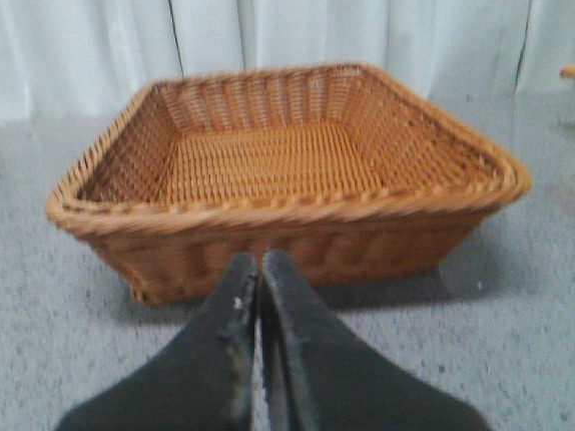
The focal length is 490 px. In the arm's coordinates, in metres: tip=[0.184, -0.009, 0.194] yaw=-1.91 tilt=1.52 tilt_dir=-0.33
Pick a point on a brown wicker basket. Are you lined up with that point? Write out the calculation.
Brown wicker basket: at (322, 162)
Spot straight below the gripper: below the picture
Gap right in the picture ≈ 0.058 m
Gap up in the picture ≈ 0.295 m
Picture right, in the arm's axes = (cos(yaw), sin(yaw)) = (cos(-1.91), sin(-1.91)) = (-0.333, -0.943)
Picture up, in the arm's axes = (-sin(yaw), cos(yaw)) = (0.943, -0.333)
Move = gap right · picture right + gap up · picture up = 0.058 · (-0.333, -0.943) + 0.295 · (0.943, -0.333) = (0.259, -0.153) m
Goal = tip + move = (0.184, -0.009) + (0.259, -0.153) = (0.443, -0.162) m
Distance to move = √(0.259² + (-0.153)²) = 0.301 m
Lined up (within 0.02 m)? 0.301 ≥ 0.02, so no
